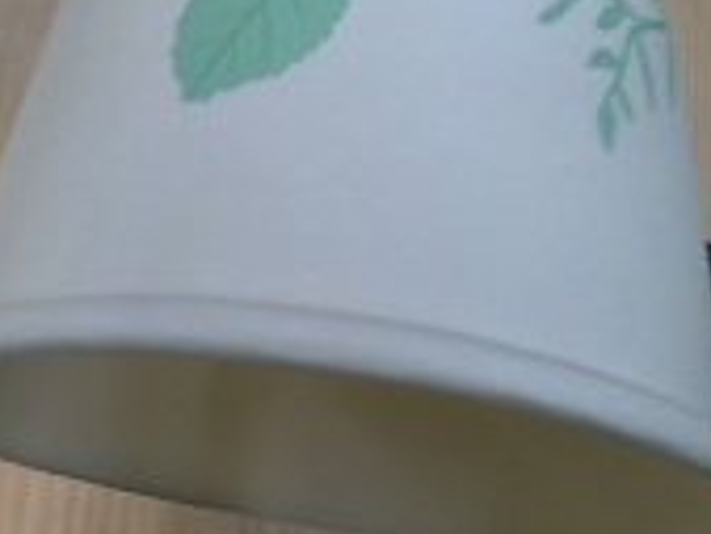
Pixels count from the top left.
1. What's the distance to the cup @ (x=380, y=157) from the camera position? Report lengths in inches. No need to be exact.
2 inches
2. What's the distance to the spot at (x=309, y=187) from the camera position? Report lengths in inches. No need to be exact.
2 inches
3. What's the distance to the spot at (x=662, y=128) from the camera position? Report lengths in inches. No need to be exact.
3 inches
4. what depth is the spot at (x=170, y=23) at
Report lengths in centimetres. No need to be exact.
7 centimetres
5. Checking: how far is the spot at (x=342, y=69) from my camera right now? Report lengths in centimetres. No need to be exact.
6 centimetres
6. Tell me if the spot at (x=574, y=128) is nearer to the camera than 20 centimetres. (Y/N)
Y
